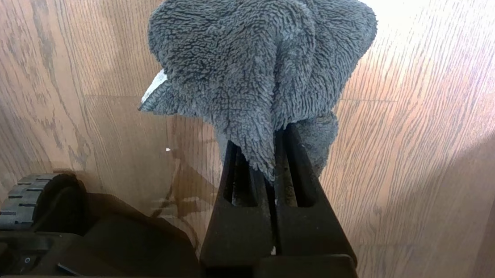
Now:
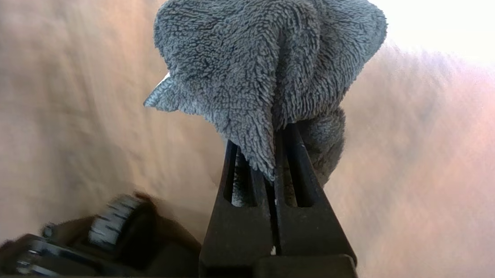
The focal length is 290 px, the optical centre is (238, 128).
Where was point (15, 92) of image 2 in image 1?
out of view
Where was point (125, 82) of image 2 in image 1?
[11, 28]
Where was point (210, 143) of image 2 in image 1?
[127, 84]
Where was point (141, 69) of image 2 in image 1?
[27, 8]
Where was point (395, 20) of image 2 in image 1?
out of view
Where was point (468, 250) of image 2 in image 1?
[389, 137]
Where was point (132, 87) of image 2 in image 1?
[22, 34]
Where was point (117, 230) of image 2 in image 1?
[33, 204]
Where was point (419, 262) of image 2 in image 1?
[354, 162]
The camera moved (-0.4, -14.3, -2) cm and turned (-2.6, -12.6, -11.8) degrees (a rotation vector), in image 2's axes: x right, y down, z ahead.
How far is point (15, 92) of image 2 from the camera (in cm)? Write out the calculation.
Same point in image 1: out of view, so can't triangulate
Estimated depth ≈ 55.2 cm
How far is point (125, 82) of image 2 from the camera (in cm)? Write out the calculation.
Same point in image 1: (11, 28)
Lens distortion: small
Corrected for the turn = (11, 28) rotated by (2.6, 12.6, 11.8) degrees = (119, -7)
Parallax in y = -7 − 82 = -89 px
Pixels from centre = -7 − 128 = -135 px
Depth = (focal length × move down − pixels from centre × move ahead) ÷ parallax = (290 × (-14.3) − (-135) × (-2)) ÷ (-89) = (-4147 − 270) ÷ (-89) = -4417 ÷ (-89) = 49.6 cm
